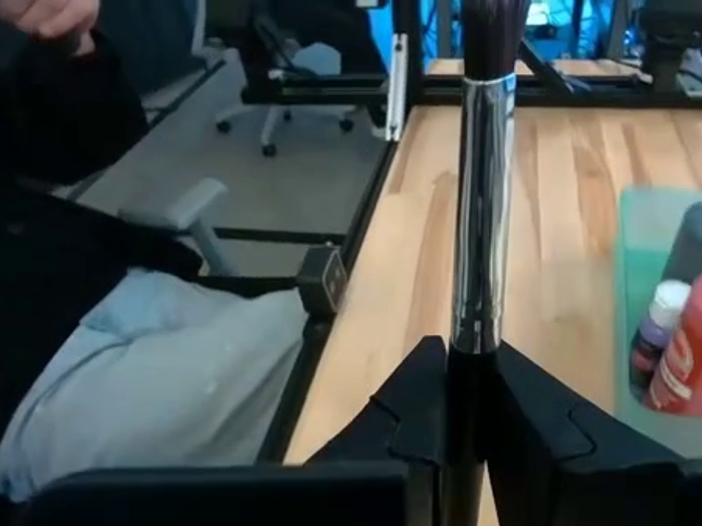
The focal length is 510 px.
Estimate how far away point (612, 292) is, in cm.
47.1
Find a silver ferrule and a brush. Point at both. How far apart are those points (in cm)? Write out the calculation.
Silver ferrule: at (486, 95), depth ~ 7.3 cm
Brush: at (483, 149), depth ~ 7.5 cm
Difference across the image ~ 0.8 cm
Depth difference = 7.5 - 7.3 = 0.2 cm
Straight-line distance = sqrt(difference across the image**2 + depth difference**2) = sqrt(0.8**2 + 0.2**2) = 0.8 cm
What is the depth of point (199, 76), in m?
3.119
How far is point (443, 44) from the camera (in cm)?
173.4
